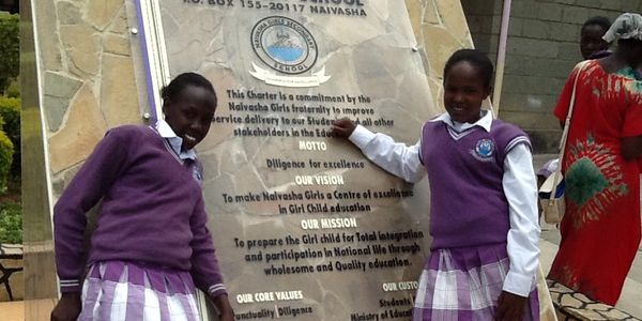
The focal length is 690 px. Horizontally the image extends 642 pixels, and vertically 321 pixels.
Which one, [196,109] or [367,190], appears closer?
[196,109]

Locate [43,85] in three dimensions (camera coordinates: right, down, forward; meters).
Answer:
(-1.09, -0.30, 2.70)

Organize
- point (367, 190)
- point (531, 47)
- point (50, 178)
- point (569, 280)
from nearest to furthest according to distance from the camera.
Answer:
point (50, 178) → point (367, 190) → point (569, 280) → point (531, 47)

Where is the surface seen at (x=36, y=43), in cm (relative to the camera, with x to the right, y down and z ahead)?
(-113, -47, 274)

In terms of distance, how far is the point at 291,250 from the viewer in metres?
2.79

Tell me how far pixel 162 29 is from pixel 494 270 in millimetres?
1650

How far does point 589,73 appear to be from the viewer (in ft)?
12.4

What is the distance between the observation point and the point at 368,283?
289 centimetres

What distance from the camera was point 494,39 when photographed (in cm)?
914

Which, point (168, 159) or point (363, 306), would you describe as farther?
point (363, 306)

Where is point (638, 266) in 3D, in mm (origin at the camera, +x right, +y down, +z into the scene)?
(2715, 911, 5887)

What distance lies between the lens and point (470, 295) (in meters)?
2.57

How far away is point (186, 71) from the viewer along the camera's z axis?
9.32ft

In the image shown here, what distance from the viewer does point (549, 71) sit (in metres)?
9.81

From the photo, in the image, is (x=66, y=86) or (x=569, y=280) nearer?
(x=66, y=86)

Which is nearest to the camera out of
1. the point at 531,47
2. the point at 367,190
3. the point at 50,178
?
the point at 50,178

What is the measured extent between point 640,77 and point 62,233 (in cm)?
301

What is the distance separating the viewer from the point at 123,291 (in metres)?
2.16

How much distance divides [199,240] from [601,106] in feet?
7.92

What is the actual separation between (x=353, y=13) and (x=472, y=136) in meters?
1.10

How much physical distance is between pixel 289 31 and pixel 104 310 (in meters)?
1.57

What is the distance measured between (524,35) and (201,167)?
7.84 metres

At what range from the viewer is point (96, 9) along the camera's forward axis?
291cm
